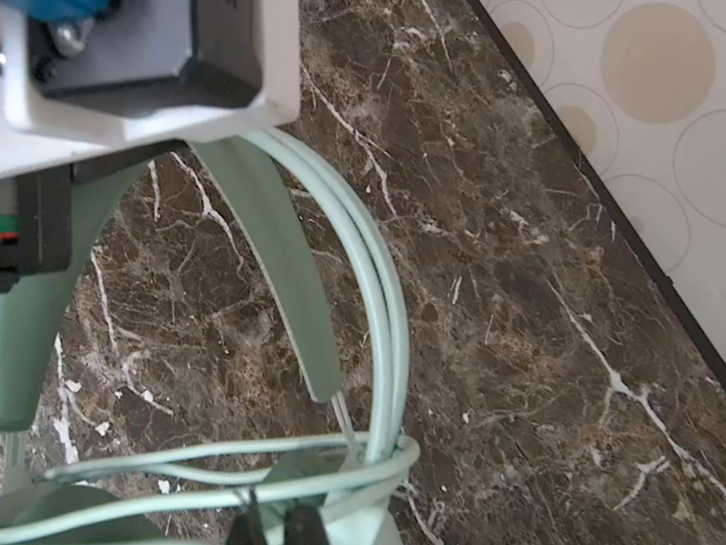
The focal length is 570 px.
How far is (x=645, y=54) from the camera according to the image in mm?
555

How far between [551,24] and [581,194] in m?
0.173

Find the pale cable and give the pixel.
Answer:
[380, 330]

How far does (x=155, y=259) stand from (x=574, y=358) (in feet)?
1.255

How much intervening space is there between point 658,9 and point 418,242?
28.4 centimetres

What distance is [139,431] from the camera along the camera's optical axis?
16.95 inches

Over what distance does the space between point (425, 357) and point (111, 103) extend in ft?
1.466

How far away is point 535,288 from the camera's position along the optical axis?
1.851ft

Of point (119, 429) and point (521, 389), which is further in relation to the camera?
point (521, 389)

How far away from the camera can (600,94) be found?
2.000ft

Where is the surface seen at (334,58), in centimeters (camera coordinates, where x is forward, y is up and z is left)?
(57.6, 21.0, 3.3)

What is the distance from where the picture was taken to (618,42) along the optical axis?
57.2cm

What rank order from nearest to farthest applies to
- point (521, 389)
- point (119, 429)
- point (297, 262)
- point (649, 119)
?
point (297, 262) < point (119, 429) < point (521, 389) < point (649, 119)

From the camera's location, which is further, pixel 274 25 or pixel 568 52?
pixel 568 52

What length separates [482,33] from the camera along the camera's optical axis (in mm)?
638

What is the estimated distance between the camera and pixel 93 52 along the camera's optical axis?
0.076 meters

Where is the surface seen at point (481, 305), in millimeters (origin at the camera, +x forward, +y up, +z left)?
(543, -25, -102)

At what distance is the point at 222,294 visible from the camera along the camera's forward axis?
1.565ft
